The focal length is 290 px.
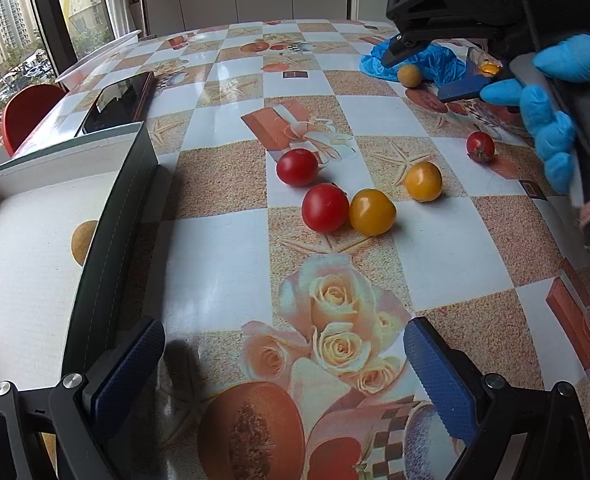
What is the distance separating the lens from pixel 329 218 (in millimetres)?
135

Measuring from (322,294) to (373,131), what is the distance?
13.7 centimetres

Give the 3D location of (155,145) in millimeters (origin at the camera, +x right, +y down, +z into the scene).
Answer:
(-110, -75, 201)

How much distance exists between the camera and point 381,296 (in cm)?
12.6

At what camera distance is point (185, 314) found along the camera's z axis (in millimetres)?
121

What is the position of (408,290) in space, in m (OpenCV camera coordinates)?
(0.053, 0.024, 0.127)

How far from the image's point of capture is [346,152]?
7.33 inches

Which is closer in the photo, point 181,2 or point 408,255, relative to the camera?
point 408,255

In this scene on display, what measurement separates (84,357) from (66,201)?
0.137 meters

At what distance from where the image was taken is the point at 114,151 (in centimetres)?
16.9

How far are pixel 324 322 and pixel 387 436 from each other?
0.056 meters

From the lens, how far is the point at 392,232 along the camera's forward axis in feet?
0.481

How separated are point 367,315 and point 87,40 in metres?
1.733

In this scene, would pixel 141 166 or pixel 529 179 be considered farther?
pixel 529 179

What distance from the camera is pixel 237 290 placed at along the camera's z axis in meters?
0.129

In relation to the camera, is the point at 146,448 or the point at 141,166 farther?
the point at 141,166

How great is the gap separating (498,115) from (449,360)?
10.15 inches

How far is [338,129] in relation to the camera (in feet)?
0.667

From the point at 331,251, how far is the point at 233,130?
12.6 centimetres

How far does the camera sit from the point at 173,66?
0.315 metres

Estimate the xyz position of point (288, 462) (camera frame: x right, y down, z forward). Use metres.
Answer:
(-0.001, 0.083, 0.085)

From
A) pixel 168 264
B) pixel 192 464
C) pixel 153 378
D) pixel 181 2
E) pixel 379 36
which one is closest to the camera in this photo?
pixel 192 464

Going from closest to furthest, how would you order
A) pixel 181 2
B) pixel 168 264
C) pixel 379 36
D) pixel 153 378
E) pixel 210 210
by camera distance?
pixel 153 378
pixel 168 264
pixel 210 210
pixel 379 36
pixel 181 2
